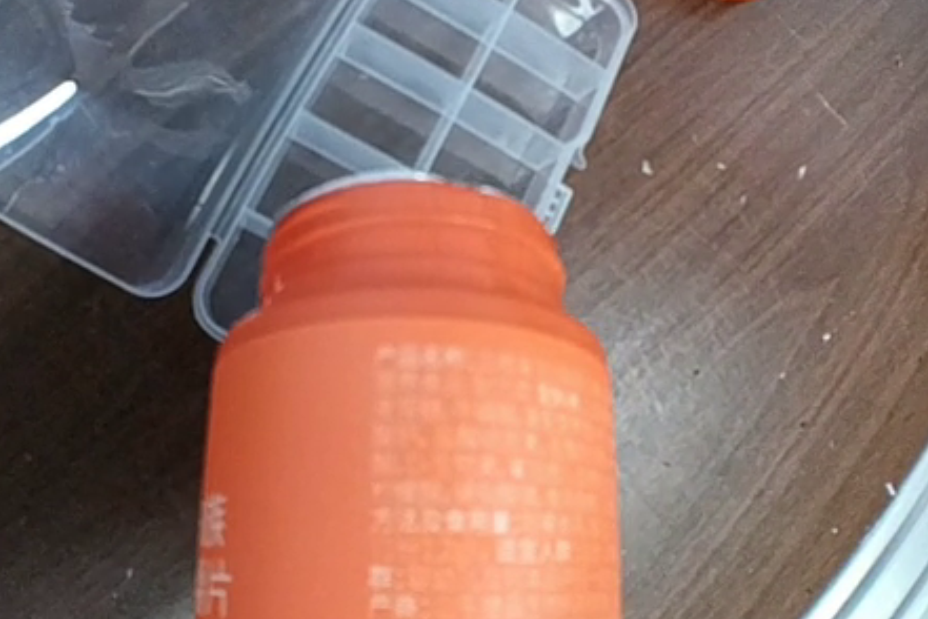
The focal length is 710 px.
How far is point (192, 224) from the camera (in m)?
0.162
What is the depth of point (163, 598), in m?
0.156
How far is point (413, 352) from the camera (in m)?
0.069
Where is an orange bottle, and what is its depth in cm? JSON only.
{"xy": [407, 590], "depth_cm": 6.1}
